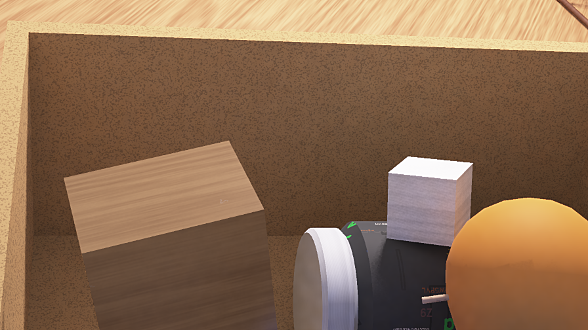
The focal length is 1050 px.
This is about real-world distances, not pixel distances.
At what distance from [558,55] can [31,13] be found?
36.7 cm

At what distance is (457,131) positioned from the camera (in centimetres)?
52.5

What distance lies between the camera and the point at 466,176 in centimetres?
44.4

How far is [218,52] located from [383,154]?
0.104 metres

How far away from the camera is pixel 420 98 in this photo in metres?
0.509

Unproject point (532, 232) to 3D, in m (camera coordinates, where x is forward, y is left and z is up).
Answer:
(0.381, -0.086, -0.025)

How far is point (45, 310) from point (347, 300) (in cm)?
14.8

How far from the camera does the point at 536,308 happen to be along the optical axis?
373mm

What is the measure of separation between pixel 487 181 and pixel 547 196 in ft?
0.123

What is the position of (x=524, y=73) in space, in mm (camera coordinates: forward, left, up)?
(509, -111, 45)

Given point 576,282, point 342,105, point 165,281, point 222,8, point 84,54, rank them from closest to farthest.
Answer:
point 165,281, point 576,282, point 84,54, point 342,105, point 222,8

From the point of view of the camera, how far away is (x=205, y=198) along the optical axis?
1.095 ft

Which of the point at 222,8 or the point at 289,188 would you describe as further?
the point at 222,8

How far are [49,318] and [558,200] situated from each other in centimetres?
27.2

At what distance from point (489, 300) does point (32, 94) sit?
0.745 ft

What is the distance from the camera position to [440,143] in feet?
1.733

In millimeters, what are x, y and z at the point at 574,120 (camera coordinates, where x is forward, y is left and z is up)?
(532, -142, 22)

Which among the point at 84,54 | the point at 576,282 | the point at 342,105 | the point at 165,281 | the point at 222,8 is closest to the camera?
the point at 165,281

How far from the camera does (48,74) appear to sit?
0.471m

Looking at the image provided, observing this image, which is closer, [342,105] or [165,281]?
[165,281]

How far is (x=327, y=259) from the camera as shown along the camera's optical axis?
436 mm

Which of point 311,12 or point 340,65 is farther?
point 311,12

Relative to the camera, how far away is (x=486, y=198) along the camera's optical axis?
555 millimetres
